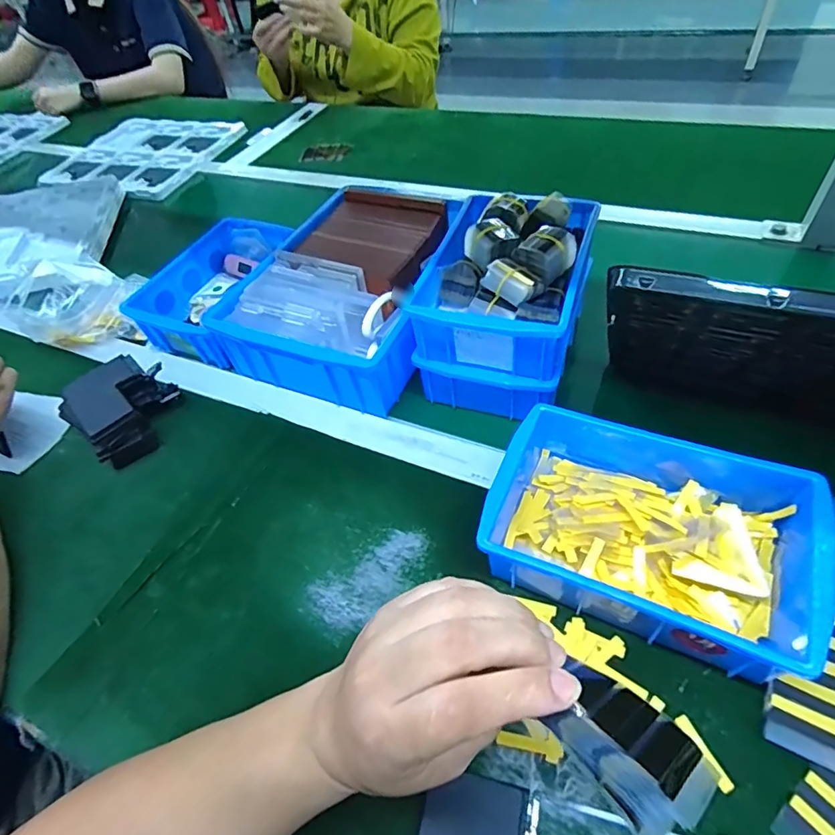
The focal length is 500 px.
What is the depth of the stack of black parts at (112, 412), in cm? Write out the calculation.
Endpoints: (82, 435), (160, 365)
True span ≈ 10.5 cm
Apparent span = √((160 - 82)² + (435 - 365)²) = 105 px
Distance from the camera = focal length · true span / apparent span = 500 · 10.5 / 105 = 50.0 cm
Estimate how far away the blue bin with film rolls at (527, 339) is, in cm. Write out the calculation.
Endpoints: (575, 198), (542, 380)
True span ≈ 17.1 cm
Apparent span = √((575 - 542)² + (380 - 198)²) = 185 px
Distance from the camera = focal length · true span / apparent span = 500 · 17.1 / 185 = 46.2 cm
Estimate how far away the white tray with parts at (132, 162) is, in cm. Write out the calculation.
Endpoints: (38, 182), (245, 128)
True span ≈ 42.0 cm
Apparent span = √((245 - 38)² + (182 - 128)²) = 214 px
Distance from the camera = focal length · true span / apparent span = 500 · 42.0 / 214 = 98.1 cm
